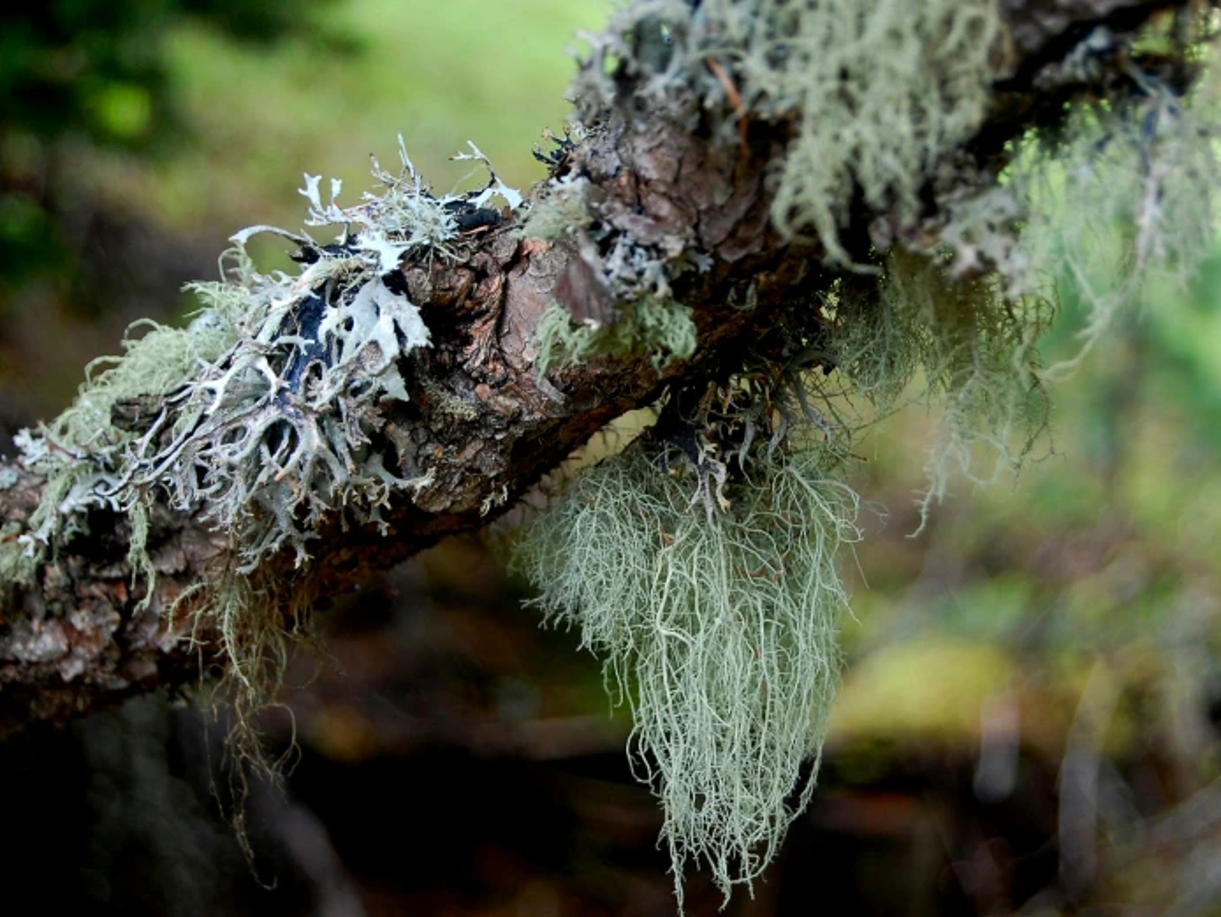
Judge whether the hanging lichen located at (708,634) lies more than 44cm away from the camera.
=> No.
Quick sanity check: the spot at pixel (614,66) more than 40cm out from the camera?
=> No.
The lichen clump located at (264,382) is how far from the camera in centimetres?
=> Roughly 25.2cm.
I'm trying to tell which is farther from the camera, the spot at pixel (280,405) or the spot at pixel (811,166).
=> The spot at pixel (280,405).
